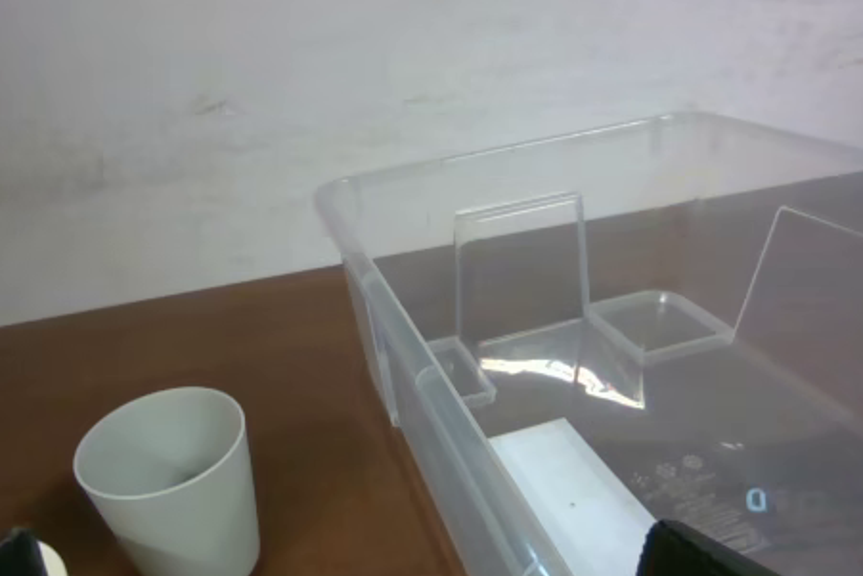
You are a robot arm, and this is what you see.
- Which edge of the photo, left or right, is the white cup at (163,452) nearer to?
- left
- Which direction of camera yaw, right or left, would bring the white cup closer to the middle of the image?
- left
